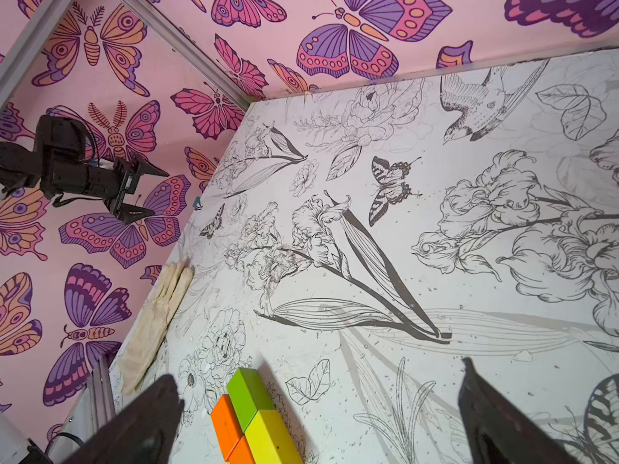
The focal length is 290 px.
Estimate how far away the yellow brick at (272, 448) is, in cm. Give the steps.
Actual size ≈ 4.1 cm
Edges: (252, 456), (292, 441)
Size in pixels = √((292 - 252)² + (456 - 441)²) = 43 px
Depth = focal length · actual size / size in pixels = 290 · 4.1 / 43 = 27.7 cm
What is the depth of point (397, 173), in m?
0.35
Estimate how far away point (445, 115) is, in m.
0.34
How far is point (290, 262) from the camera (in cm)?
41.8
